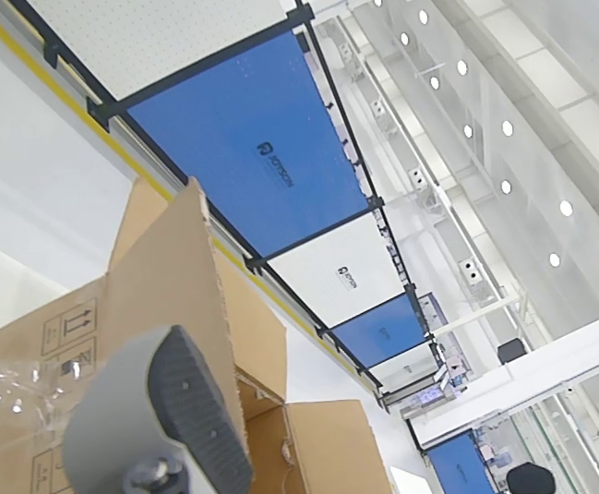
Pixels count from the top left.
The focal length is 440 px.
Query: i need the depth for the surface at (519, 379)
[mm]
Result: 4533 millimeters
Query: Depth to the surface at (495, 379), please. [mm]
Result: 4737 millimeters
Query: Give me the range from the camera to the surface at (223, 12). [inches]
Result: 93.6 inches
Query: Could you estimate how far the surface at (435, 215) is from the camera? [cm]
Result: 685.7 centimeters
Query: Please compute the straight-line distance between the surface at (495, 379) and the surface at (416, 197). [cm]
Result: 321.8 centimeters
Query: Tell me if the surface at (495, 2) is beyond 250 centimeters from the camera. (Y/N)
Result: Y
